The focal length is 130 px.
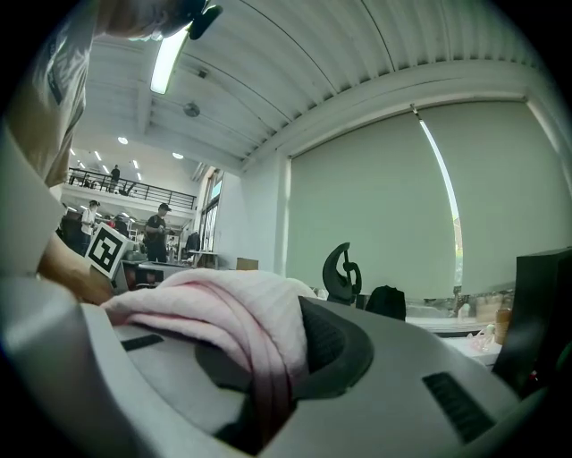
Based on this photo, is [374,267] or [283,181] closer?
[374,267]

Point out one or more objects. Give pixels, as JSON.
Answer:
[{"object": "cloth", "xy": [233, 323]}]

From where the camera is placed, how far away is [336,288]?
15.19 inches

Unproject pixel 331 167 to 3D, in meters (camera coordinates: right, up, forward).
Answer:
(0.529, 0.744, 1.527)

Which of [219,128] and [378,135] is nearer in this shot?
[378,135]

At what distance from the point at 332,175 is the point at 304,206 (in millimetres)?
517

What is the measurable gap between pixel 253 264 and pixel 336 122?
2212 mm

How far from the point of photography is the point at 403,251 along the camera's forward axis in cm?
92.2

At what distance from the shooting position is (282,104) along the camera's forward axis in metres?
1.415

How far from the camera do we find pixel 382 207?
1.088 m

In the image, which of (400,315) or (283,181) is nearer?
(400,315)

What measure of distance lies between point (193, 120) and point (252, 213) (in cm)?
184.6

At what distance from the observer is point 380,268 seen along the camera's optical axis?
1032 mm

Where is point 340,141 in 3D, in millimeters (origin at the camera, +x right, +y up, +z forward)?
(662, 1101, 1478)

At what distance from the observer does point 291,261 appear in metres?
1.720

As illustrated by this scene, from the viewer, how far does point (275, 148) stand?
202.3 cm

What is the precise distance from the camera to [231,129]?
1825mm

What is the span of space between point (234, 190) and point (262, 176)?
3.544 feet
